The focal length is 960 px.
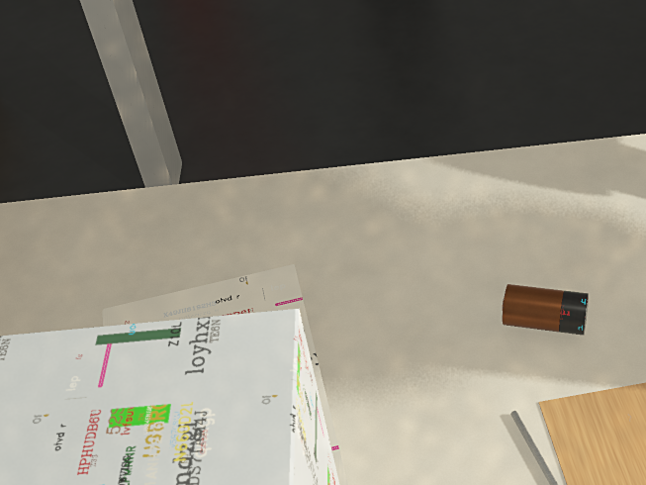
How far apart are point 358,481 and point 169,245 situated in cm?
25.0

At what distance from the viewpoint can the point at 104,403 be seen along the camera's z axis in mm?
236

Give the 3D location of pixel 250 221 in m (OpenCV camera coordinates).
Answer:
(-0.053, -0.016, 0.710)

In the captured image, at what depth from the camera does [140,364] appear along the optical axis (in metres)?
0.24

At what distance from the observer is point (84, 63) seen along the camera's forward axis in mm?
2348

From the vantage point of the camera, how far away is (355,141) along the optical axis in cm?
197.9

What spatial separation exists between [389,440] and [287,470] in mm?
348

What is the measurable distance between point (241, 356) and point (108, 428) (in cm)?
3.6

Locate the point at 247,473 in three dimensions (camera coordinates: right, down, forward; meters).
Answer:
(-0.017, 0.052, 0.215)

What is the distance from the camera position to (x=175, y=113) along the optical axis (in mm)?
2141

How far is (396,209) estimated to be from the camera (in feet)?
2.29

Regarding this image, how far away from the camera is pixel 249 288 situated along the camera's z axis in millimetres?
608

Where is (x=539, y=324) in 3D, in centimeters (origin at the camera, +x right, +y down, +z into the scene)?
(13.3, 5.0, 58.3)

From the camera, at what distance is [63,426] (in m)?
0.23

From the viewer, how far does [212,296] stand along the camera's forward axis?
0.61 meters
